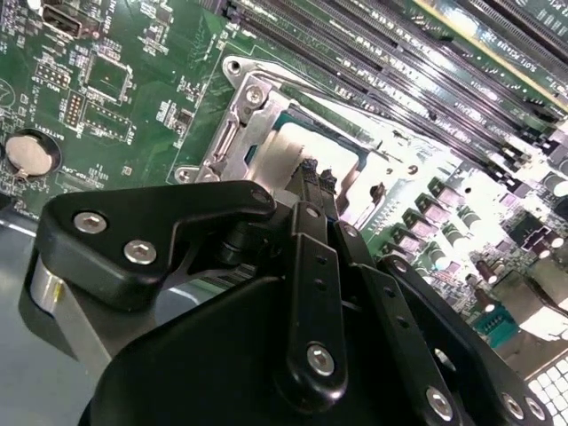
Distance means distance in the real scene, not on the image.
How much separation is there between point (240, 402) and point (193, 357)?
1.1 centimetres

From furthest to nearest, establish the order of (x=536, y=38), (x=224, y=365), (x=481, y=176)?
1. (x=481, y=176)
2. (x=536, y=38)
3. (x=224, y=365)

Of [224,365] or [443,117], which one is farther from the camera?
[443,117]

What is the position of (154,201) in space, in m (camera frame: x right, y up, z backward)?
(-0.032, 0.003, -0.087)

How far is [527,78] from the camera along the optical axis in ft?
0.479

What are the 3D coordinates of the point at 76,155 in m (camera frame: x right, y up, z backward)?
(-0.097, 0.026, -0.165)

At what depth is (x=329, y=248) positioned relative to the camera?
0.100 m

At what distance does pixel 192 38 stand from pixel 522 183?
0.501 ft

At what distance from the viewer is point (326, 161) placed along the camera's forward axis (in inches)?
6.18

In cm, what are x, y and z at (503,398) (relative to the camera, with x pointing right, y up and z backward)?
(5.0, -4.2, -7.8)

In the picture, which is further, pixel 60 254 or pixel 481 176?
pixel 481 176

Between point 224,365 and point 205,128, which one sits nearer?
point 224,365

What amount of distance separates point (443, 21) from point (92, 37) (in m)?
0.139

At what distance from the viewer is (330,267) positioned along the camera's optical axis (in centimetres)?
9.1

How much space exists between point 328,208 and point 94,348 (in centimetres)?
9.5

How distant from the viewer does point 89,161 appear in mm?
167

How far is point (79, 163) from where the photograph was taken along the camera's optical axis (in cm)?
16.8

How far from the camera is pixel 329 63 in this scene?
5.55 inches

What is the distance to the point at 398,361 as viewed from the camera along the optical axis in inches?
2.80

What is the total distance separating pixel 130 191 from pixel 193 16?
0.088 m

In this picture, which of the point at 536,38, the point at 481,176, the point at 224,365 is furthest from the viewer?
the point at 481,176

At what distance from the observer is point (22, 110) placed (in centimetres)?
15.5

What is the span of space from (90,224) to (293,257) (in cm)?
4.7
